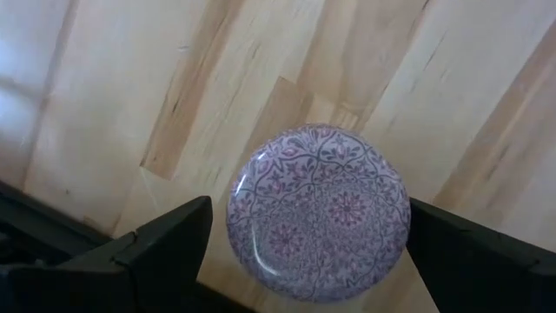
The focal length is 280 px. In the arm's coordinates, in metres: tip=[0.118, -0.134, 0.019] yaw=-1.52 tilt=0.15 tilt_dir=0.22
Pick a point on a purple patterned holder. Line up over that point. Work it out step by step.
Purple patterned holder: at (319, 211)
Going straight down, the gripper lands at: (306, 208)
Gap right in the image ≈ 0.002 m
Gap up in the image ≈ 0.006 m
Image right, in the arm's axes = (cos(yaw), sin(yaw)) = (cos(-1.52), sin(-1.52)) = (0.051, -0.999)
Image up, in the arm's axes = (-sin(yaw), cos(yaw)) = (0.999, 0.051)
Move = gap right * image right + gap up * image up = 0.002 * (0.051, -0.999) + 0.006 * (0.999, 0.051) = (0.006, -0.002) m
Goal = tip + move = (0.118, -0.134) + (0.006, -0.002) = (0.124, -0.136) m
Length of the move = sqrt(0.006^2 + (-0.002)^2) = 0.006 m
Lined up before the move (within 0.02 m)? 0.006 < 0.02, so yes
